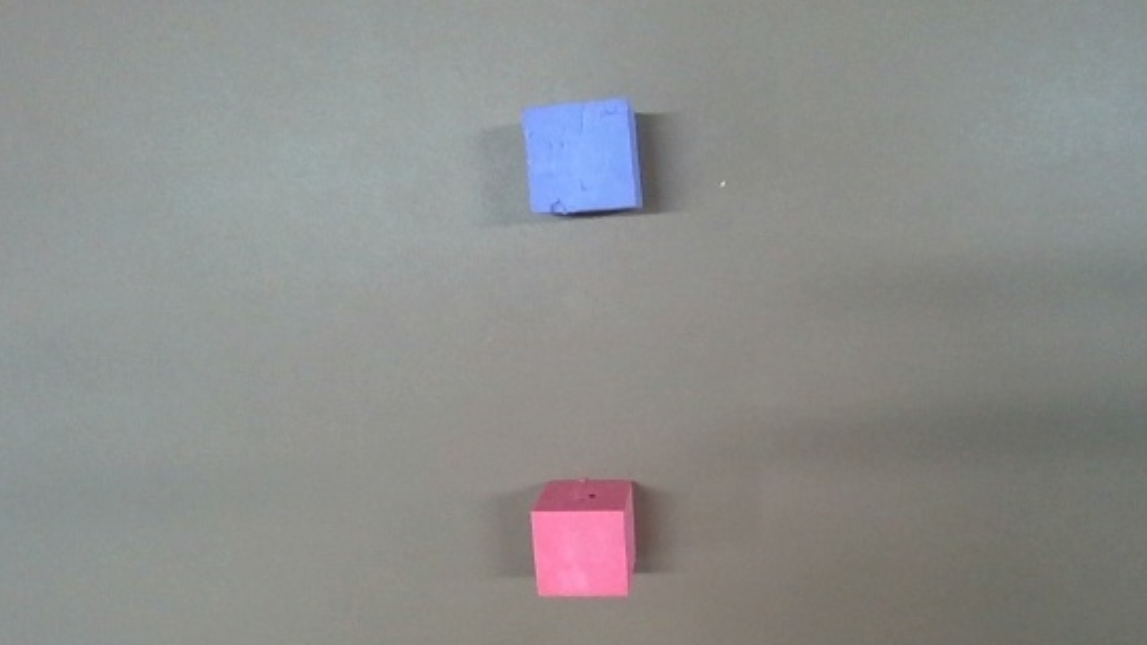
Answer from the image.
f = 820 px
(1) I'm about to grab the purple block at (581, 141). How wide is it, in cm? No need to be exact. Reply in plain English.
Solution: Side to side, the width of the purple block at (581, 141) is about 6 centimeters.
